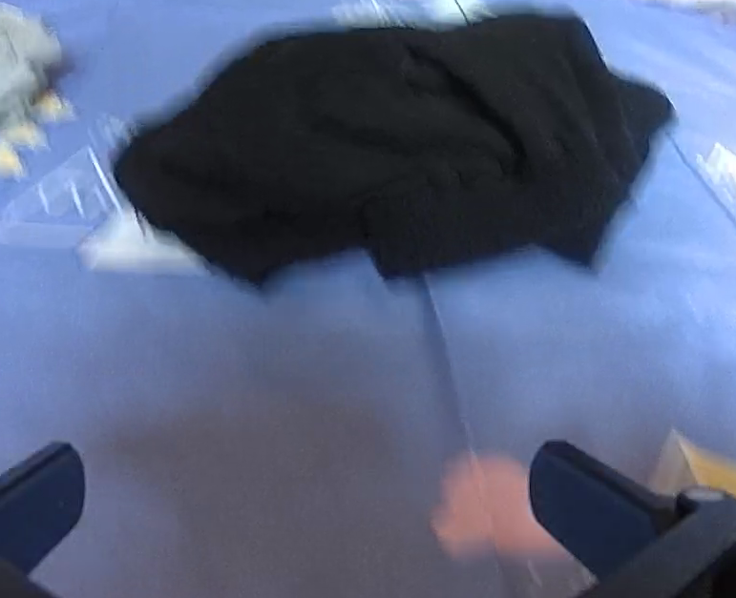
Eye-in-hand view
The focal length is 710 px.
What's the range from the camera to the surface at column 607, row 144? around 45.9 centimetres
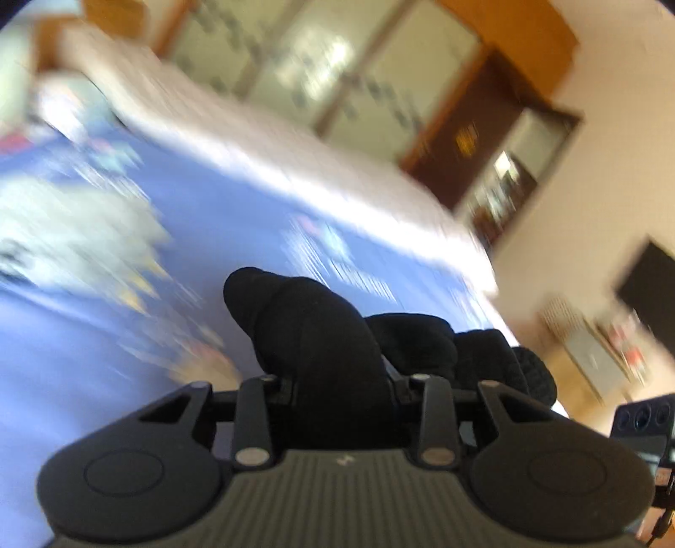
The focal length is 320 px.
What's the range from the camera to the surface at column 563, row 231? around 166.3 centimetres
